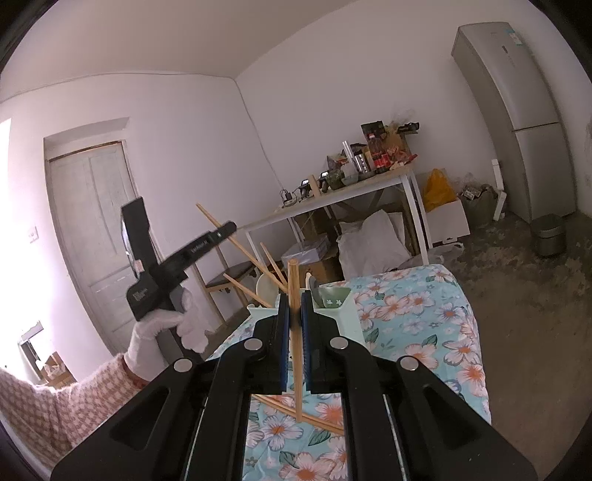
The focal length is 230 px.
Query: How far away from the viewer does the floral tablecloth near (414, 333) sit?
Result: 0.32 metres
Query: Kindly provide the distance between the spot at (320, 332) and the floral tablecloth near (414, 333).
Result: 0.32 metres
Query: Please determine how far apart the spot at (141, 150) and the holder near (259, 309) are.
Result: 2.05 metres
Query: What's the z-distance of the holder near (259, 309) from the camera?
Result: 0.36 metres
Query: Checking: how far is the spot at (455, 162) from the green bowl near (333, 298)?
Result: 2.09 metres
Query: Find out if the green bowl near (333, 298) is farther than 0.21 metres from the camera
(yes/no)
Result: yes
